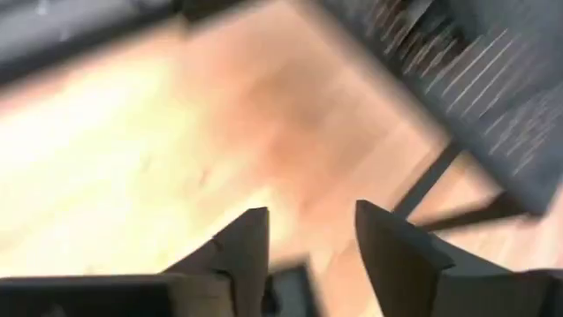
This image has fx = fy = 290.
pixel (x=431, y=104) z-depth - 16 cm
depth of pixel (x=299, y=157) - 30 cm
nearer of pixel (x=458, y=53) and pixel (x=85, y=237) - pixel (x=458, y=53)
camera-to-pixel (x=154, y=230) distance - 24 cm
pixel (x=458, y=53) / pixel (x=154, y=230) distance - 26 cm
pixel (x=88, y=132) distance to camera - 26 cm
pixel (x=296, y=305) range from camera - 24 cm
